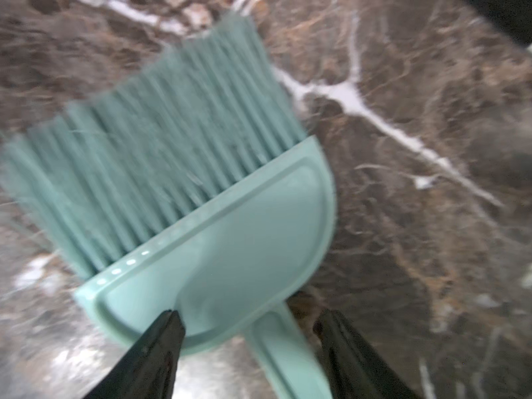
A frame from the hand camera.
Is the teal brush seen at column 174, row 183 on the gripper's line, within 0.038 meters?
no
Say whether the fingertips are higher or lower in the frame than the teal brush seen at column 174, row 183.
In the frame, the fingertips appear lower than the teal brush seen at column 174, row 183.
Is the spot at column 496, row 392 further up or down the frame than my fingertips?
The spot at column 496, row 392 is further down in the frame.
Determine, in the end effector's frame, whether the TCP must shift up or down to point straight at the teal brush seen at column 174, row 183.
You'd move up.
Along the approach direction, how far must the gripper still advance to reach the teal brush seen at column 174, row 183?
About 3.4 centimeters, forward only.
